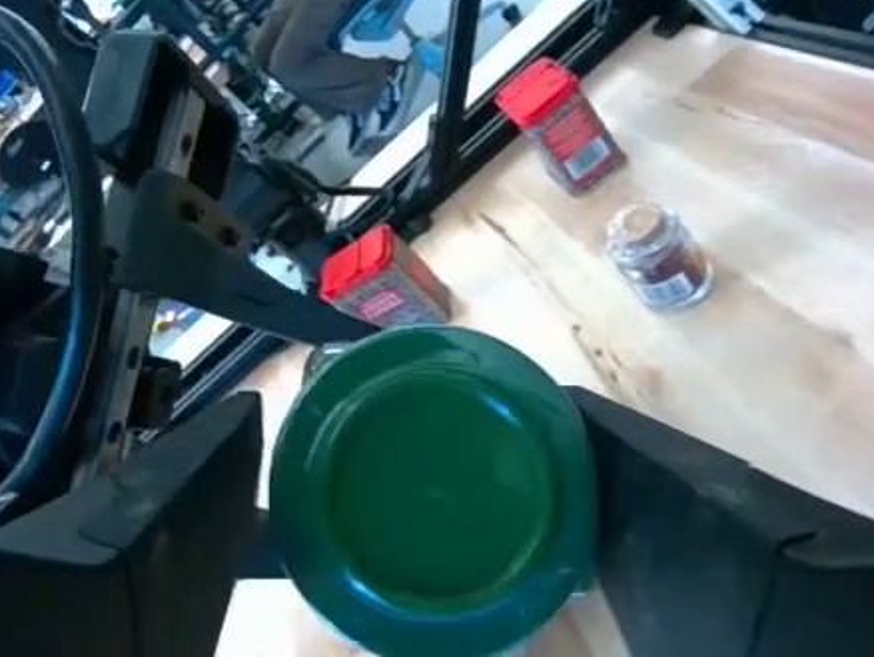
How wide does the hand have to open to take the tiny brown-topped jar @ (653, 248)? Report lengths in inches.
From the image, the width of the tiny brown-topped jar @ (653, 248) is estimated at 1.6in.
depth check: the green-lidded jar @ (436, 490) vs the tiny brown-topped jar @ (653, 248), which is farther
When the green-lidded jar @ (436, 490) and the tiny brown-topped jar @ (653, 248) are compared by camera distance, the farther is the tiny brown-topped jar.
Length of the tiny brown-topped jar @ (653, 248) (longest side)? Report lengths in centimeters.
Along its longest axis, the tiny brown-topped jar @ (653, 248) measures 6.9cm.
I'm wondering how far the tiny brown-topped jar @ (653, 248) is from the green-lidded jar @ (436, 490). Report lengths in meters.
Measured in 3D, the distance from the green-lidded jar @ (436, 490) to the tiny brown-topped jar @ (653, 248) is 0.307m.
